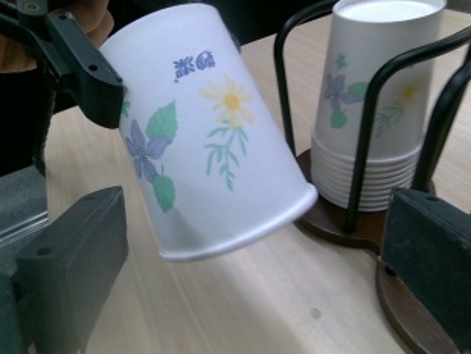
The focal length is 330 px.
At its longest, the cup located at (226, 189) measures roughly 84 mm.
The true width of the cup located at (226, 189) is 53 mm.
